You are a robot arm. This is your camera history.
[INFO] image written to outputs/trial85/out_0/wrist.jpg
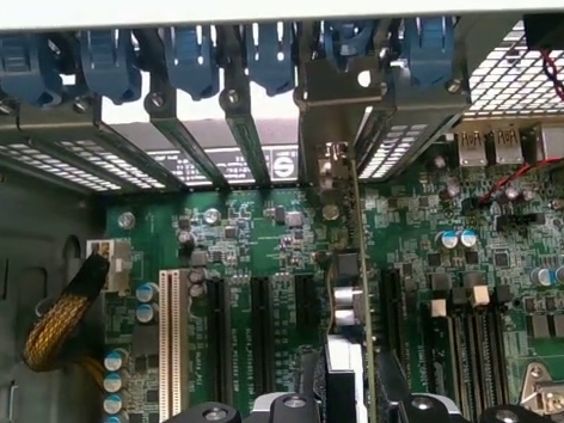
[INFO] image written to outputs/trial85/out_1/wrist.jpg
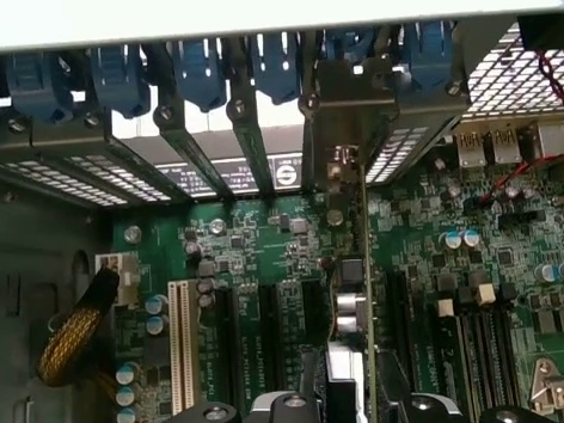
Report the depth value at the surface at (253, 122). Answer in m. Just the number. 0.134
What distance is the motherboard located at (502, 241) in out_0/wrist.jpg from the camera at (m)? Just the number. 0.227
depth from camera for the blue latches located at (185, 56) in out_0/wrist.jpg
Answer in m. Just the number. 0.115
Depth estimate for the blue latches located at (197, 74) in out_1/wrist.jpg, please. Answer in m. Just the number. 0.120
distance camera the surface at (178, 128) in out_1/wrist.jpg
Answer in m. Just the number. 0.133
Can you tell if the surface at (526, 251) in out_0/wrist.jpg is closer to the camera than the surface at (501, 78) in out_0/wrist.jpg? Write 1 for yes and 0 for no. 0
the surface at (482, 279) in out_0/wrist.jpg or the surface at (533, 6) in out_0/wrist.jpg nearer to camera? surface at (533, 6) in out_0/wrist.jpg
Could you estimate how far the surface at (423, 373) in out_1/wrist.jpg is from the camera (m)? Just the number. 0.221
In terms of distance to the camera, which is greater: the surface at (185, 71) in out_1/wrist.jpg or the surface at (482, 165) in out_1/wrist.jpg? surface at (482, 165) in out_1/wrist.jpg
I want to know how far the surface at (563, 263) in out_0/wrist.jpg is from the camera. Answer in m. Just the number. 0.224
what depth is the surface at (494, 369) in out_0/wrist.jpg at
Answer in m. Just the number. 0.217
